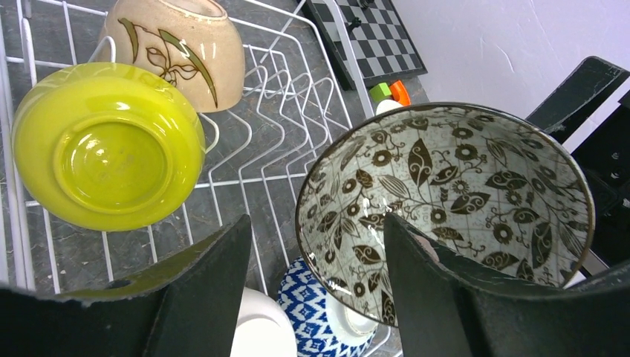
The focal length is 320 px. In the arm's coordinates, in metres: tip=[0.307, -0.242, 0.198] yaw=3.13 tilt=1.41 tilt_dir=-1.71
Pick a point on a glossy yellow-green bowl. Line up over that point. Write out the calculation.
Glossy yellow-green bowl: at (110, 139)
Going straight down, the gripper lands at: (308, 223)
Error right in the image ≈ -0.088 m
Error up in the image ≈ 0.050 m
Image right, in the arm's axes = (cos(yaw), sin(yaw)) = (cos(3.13), sin(3.13)) = (-1.000, 0.012)
Image up, in the arm's axes = (-sin(yaw), cos(yaw)) = (-0.012, -1.000)
Move = error right × image right + error up × image up = -0.088 × (-1.000, 0.012) + 0.050 × (-0.012, -1.000) = (0.087, -0.051) m
Goal = tip + move = (0.307, -0.242) + (0.087, -0.051) = (0.394, -0.293) m
Length of the move = √(0.087² + (-0.051)²) = 0.101 m
Lined up to begin with (within 0.02 m)? 0.101 ≥ 0.02, so no
